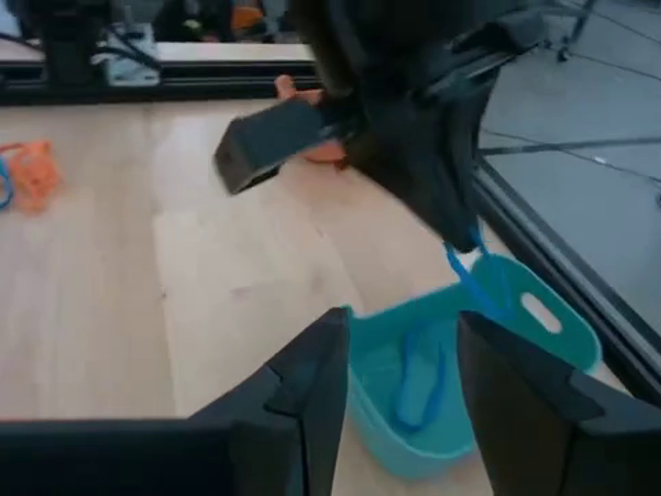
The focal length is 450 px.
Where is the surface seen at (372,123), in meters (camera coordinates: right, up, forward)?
(0.018, 0.054, 0.192)

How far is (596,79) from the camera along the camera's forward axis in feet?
10.753

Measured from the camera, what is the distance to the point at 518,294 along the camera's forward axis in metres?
0.309

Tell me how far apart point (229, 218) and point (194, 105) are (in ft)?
0.701

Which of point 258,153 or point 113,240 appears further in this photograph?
point 113,240

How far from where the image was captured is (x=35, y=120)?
480 mm

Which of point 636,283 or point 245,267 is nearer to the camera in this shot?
point 245,267

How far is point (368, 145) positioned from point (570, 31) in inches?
173.28

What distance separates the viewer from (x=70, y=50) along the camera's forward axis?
0.478 metres

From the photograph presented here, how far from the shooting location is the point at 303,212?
41.5 centimetres

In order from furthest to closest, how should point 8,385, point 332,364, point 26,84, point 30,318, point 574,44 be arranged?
point 574,44 > point 26,84 > point 30,318 > point 8,385 > point 332,364

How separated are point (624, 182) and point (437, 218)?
98.03 inches

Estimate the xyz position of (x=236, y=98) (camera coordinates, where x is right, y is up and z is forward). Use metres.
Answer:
(-0.115, 0.185, 0.559)

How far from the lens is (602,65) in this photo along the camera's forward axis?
139.20 inches

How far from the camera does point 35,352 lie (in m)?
0.288

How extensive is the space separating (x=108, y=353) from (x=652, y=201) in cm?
252.9

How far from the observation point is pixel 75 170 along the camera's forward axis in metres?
0.426

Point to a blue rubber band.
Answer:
[473, 281]
